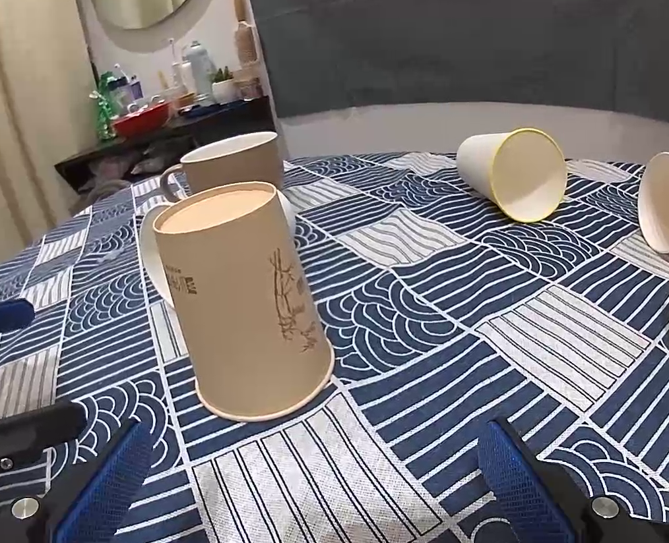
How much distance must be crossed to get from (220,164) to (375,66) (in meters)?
0.760

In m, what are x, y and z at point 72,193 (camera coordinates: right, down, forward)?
(-0.855, -0.279, 1.122)

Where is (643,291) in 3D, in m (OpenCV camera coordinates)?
(0.193, 0.007, 0.199)

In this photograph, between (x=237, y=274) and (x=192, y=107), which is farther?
(x=192, y=107)

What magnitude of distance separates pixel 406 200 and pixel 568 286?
174 mm

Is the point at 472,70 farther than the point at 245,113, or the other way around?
the point at 245,113

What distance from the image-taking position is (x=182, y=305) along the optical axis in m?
0.149

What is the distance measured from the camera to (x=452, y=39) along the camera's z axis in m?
0.831

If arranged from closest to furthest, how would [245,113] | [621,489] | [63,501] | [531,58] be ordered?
[63,501]
[621,489]
[531,58]
[245,113]

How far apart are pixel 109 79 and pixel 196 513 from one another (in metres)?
1.437

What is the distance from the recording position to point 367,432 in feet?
0.499

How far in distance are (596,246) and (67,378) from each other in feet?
1.212

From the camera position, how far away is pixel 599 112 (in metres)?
0.778

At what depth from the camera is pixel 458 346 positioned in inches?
7.38

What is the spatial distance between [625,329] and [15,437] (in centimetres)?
28.2

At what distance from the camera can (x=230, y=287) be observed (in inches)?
5.55

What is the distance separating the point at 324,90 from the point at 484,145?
828mm

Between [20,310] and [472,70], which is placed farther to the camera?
[472,70]

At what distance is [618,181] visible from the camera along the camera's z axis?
366 millimetres

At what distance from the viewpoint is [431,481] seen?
0.417 feet

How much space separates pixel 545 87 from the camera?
0.806 m

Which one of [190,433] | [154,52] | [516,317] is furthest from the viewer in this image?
[154,52]

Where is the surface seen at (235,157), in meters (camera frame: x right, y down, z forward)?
(-0.086, -0.102, 0.343)
